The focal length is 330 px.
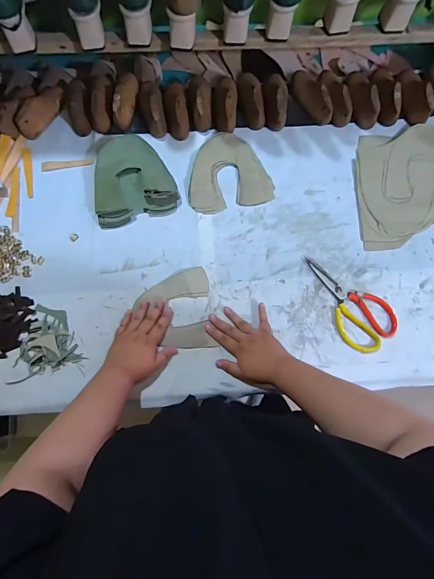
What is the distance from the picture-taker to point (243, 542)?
216mm

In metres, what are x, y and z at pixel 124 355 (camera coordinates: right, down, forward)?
(-0.160, 0.113, 0.555)

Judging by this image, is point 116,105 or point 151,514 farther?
point 116,105

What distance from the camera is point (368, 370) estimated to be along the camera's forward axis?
64.1cm

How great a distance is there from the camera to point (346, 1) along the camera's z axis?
2.118 feet

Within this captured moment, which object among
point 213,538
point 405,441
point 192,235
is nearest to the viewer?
point 213,538

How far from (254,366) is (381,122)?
0.589 metres

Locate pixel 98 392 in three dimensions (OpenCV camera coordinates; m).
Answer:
(-0.183, 0.158, 0.491)

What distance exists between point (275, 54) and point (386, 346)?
0.869 m

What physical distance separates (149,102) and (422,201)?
606 mm

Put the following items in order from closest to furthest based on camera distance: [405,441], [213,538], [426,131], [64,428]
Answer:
[213,538] < [405,441] < [64,428] < [426,131]

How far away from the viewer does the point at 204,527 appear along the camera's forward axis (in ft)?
0.734

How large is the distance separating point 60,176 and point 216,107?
0.378 meters

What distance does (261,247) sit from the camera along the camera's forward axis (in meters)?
0.694

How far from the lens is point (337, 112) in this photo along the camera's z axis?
737 millimetres

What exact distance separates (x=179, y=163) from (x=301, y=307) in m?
0.405

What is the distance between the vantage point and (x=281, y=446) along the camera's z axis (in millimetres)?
308

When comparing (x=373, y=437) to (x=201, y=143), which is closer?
(x=373, y=437)

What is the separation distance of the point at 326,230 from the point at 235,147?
0.261 metres

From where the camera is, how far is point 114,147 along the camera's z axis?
696 millimetres

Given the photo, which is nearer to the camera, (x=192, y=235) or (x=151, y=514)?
(x=151, y=514)

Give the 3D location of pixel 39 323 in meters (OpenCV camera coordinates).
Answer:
(-0.352, 0.068, 0.633)

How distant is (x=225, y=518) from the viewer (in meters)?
0.235
